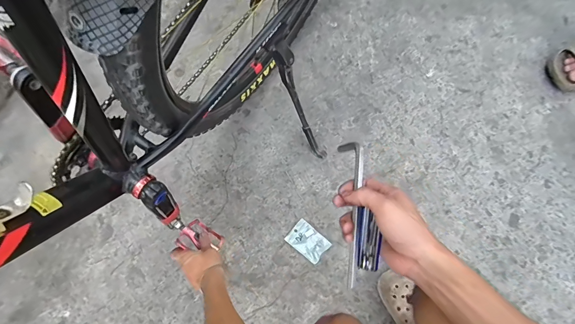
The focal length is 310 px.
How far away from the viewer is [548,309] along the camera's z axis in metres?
0.737

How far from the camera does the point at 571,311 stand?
0.730 meters

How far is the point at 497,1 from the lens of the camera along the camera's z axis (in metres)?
0.925

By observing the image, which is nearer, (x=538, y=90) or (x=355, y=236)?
(x=355, y=236)

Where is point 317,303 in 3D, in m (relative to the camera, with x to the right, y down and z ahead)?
(0.072, 0.341, 0.756)

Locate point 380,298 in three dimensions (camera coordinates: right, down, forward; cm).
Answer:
(22.2, 32.2, 74.5)

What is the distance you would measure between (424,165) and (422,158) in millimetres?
19

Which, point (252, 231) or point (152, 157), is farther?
point (252, 231)

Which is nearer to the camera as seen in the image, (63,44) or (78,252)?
(63,44)

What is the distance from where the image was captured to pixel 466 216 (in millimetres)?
791

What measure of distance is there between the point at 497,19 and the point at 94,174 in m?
1.099

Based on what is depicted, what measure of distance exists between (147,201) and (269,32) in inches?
13.34

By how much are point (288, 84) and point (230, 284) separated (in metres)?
0.492

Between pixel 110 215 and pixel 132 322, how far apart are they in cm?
26.5

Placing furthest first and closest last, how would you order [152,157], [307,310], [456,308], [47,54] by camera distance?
[307,310], [152,157], [456,308], [47,54]

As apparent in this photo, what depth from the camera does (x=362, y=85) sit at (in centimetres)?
87.7

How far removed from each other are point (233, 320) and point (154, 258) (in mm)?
426

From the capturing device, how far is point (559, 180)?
0.800 metres

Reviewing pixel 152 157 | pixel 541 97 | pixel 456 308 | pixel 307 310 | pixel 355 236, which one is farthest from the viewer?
pixel 541 97

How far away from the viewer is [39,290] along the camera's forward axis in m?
0.764

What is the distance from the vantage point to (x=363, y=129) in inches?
33.50

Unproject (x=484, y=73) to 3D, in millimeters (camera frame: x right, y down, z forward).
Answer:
(553, -249, 880)

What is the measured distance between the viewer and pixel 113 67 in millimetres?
334
